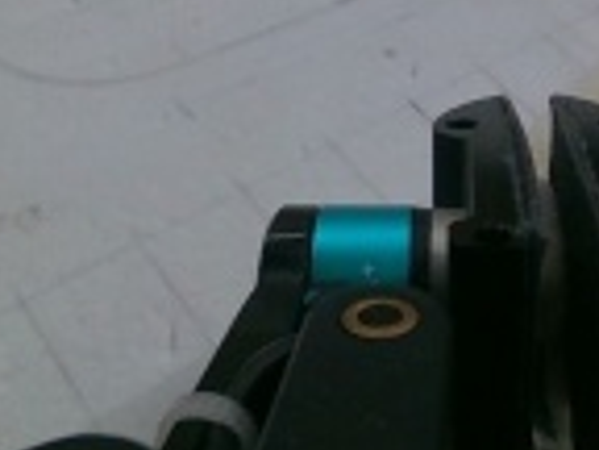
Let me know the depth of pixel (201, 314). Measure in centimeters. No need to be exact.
Approximately 15 centimeters.

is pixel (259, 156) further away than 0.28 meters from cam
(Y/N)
N.

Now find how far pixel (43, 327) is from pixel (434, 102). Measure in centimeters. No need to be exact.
Approximately 8 centimeters.

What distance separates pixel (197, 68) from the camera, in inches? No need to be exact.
Approximately 7 inches.

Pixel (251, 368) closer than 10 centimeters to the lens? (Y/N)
Y.

